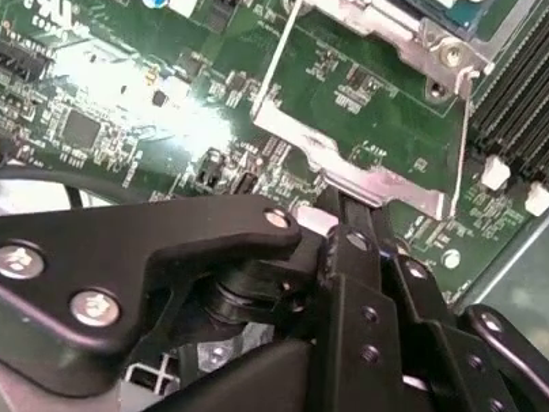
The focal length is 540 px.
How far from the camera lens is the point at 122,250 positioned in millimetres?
83

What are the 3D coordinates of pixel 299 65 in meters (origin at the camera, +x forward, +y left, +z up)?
(0.185, -0.009, 0.047)

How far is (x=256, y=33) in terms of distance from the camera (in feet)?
0.592

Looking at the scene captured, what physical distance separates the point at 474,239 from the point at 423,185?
0.114 ft

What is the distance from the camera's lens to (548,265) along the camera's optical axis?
7.49 inches

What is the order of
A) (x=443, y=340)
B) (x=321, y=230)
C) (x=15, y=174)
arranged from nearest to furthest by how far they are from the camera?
(x=443, y=340) < (x=321, y=230) < (x=15, y=174)

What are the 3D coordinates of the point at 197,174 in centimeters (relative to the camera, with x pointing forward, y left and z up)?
(20.2, 2.8, 1.1)

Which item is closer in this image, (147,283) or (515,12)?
(147,283)

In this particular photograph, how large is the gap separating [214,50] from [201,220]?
0.099 m

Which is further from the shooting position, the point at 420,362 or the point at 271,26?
the point at 271,26

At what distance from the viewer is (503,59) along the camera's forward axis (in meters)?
0.180

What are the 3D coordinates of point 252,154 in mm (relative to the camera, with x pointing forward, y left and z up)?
(199, 8, 19)

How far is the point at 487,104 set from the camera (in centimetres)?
18.6

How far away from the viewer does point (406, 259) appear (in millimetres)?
135

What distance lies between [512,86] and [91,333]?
167mm

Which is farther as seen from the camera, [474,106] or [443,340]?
[474,106]

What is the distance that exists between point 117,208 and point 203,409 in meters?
0.040

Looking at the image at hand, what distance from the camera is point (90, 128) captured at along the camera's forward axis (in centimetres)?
19.6

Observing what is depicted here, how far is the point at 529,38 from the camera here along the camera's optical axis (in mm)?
177

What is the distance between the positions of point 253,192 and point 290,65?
0.160 ft

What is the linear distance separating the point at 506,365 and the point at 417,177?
0.340 ft

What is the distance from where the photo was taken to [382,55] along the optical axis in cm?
18.2

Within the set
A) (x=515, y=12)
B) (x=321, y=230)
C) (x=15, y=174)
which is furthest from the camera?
(x=15, y=174)
